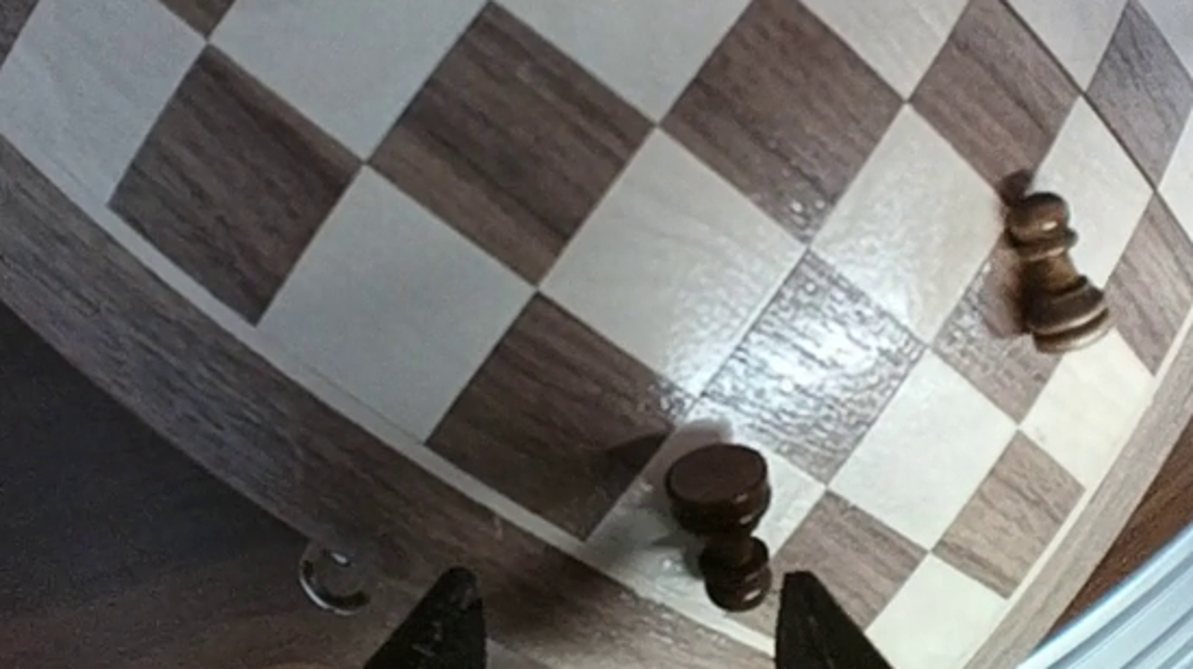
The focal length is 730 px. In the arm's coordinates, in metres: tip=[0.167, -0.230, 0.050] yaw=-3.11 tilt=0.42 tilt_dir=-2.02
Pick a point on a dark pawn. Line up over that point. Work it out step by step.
Dark pawn: pixel (718, 483)
Spot straight below the gripper: (609, 548)
Error right in the image ≈ 0.014 m
Error up in the image ≈ 0.015 m
Image right, in the arm's axes = (cos(yaw), sin(yaw)) = (cos(-3.11), sin(-3.11)) = (-1.000, -0.032)
Image up, in the arm's axes = (-sin(yaw), cos(yaw)) = (0.032, -1.000)
Move = error right × image right + error up × image up = 0.014 × (-1.000, -0.032) + 0.015 × (0.032, -1.000) = (-0.014, -0.015) m
Target = tip + move = (0.167, -0.230) + (-0.014, -0.015) = (0.153, -0.245) m
Distance to move = √((-0.014)² + (-0.015)²) = 0.021 m
Lined up before the move (within 0.02 m)? 0.021 ≥ 0.02, so no
